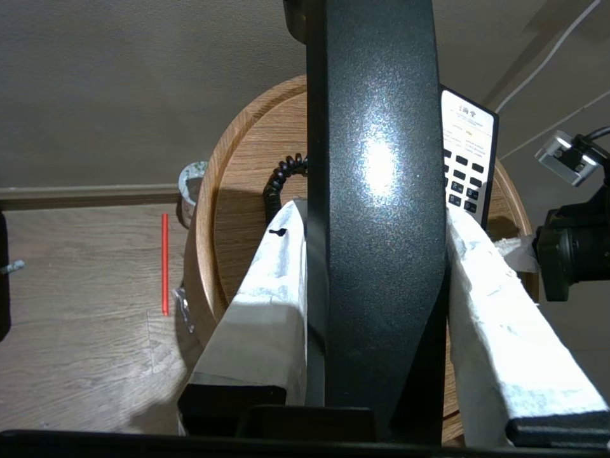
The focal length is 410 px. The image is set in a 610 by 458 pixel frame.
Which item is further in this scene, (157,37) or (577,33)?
(577,33)

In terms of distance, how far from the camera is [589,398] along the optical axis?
56mm

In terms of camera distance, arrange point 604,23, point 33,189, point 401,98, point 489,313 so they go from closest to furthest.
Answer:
point 489,313
point 401,98
point 604,23
point 33,189

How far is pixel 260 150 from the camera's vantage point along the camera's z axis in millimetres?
414

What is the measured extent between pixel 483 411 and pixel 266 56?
1.847ft

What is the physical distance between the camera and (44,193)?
85.5 cm

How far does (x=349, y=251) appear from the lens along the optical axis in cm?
9.0

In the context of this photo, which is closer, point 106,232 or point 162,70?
point 162,70

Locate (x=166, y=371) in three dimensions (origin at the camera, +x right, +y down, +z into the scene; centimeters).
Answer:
(-27.7, 28.4, 83.9)

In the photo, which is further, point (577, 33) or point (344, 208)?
point (577, 33)

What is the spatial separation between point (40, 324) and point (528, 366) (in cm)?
92.6

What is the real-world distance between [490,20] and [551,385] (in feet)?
2.005

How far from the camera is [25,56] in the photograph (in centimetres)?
49.7

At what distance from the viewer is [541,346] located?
65mm

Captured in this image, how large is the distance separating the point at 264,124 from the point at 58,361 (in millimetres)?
656

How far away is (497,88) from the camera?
2.340 ft

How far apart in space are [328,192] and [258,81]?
0.560 m

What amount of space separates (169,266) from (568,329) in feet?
2.998

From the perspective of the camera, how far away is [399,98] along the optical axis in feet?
0.315

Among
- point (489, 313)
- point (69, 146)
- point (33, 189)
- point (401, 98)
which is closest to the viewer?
point (489, 313)

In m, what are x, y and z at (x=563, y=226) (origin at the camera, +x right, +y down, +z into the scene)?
(0.217, -0.002, 0.331)

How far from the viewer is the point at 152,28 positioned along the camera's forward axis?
484 millimetres

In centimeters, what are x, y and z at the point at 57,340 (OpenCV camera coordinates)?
(-46.5, 21.0, 80.2)
